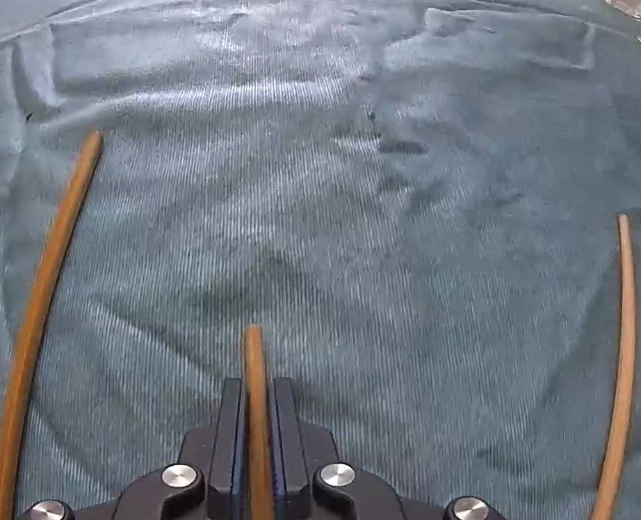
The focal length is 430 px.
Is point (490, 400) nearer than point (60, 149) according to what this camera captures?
Yes

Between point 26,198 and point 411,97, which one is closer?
point 26,198

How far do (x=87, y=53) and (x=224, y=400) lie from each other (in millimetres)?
216

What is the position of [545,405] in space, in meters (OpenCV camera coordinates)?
(0.080, 0.048, 0.128)

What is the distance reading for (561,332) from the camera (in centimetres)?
14.1

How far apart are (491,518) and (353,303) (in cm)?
8.7

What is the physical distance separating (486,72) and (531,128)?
4.2 centimetres

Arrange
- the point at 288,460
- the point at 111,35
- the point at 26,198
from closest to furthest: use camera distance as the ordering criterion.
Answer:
1. the point at 288,460
2. the point at 26,198
3. the point at 111,35

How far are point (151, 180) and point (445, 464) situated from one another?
0.149m

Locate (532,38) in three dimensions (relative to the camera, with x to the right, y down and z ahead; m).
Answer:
(0.146, -0.147, 0.233)

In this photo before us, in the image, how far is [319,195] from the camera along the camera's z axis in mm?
160

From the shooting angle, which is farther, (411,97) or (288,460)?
(411,97)

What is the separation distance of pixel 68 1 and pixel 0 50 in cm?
6.6

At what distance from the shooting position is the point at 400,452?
0.394 feet

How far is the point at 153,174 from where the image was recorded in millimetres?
161

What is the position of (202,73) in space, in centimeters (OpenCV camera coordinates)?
(-5.5, -9.3, 19.2)

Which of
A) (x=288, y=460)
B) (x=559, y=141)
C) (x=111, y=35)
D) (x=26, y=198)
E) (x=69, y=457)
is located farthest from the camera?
(x=111, y=35)

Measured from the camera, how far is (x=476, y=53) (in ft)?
0.704

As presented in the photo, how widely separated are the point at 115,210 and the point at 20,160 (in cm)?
6.9

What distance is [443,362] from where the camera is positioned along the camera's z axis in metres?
0.134

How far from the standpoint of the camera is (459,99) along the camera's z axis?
0.193 metres

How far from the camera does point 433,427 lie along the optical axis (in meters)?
0.124

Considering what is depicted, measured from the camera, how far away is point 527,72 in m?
0.212
